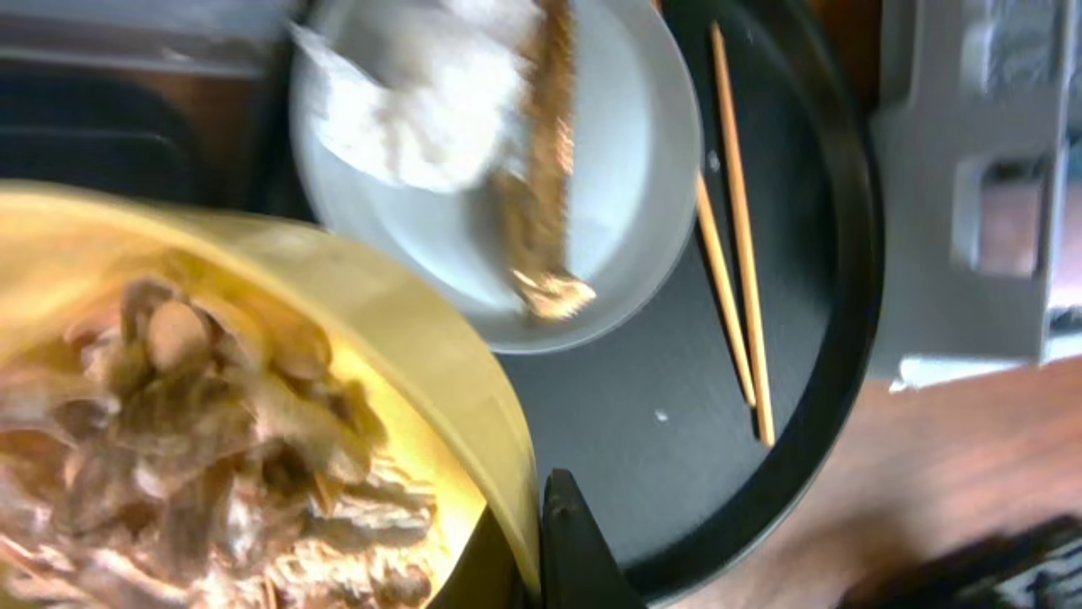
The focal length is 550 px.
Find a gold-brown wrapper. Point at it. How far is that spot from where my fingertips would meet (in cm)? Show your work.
Where the fingertips would meet: pixel (537, 500), depth ≈ 9.5 cm
Gold-brown wrapper: pixel (531, 178), depth ≈ 25.2 cm
Forward = object depth − fingertip depth = 25.2 − 9.5 = 15.7 cm
Right of the fingertips ≈ -0.4 cm
Down from the fingertips ≈ -9.2 cm
Distance = √(forward² + right² + down²) = √(15.7² + (-0.4)² + (-9.2)²) = 18.2 cm
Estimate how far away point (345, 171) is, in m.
0.224
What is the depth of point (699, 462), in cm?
32.3
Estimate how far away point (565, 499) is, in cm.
8.0
